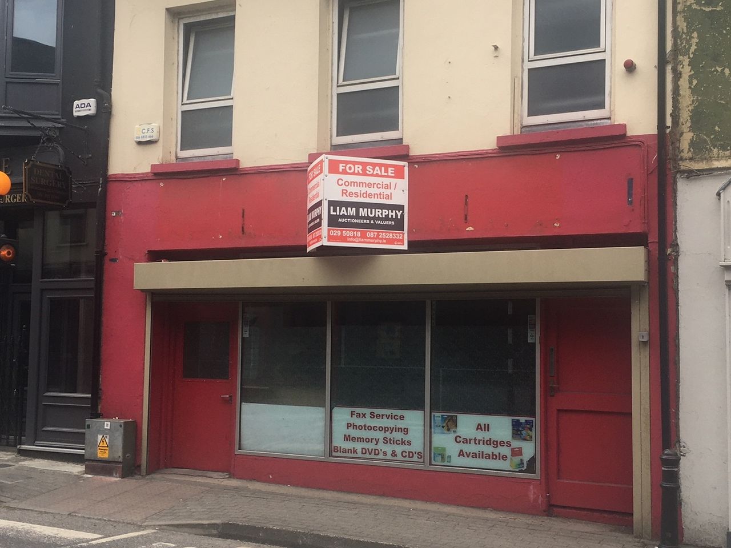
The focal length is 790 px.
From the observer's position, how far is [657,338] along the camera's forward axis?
25.1 feet

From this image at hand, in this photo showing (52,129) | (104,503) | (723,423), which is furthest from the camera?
(52,129)

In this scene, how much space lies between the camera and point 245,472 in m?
9.82

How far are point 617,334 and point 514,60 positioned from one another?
3171mm

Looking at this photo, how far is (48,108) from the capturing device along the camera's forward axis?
1108 centimetres

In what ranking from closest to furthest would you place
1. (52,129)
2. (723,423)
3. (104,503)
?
1. (723,423)
2. (104,503)
3. (52,129)

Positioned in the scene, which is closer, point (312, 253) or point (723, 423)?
point (723, 423)

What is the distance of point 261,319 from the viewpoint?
32.9ft

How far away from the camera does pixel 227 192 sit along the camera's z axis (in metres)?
9.86

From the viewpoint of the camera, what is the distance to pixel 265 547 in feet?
24.2

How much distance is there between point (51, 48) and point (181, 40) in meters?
2.10

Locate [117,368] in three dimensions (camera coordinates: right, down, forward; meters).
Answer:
(-3.25, 1.24, 10.36)

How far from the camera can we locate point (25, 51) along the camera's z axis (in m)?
11.3

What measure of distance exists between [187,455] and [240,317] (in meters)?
1.97

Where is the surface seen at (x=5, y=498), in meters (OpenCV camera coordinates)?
(-4.08, 2.54, 8.95)

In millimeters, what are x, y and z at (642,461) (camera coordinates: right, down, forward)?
(2702, 1832, 7649)

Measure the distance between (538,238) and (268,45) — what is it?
13.8 ft

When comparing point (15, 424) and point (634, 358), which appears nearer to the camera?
point (634, 358)

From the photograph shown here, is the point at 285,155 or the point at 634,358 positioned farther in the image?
the point at 285,155

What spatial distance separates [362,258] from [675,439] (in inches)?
145

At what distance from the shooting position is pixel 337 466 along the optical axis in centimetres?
931

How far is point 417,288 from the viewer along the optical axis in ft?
28.4

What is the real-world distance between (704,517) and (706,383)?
1242 millimetres
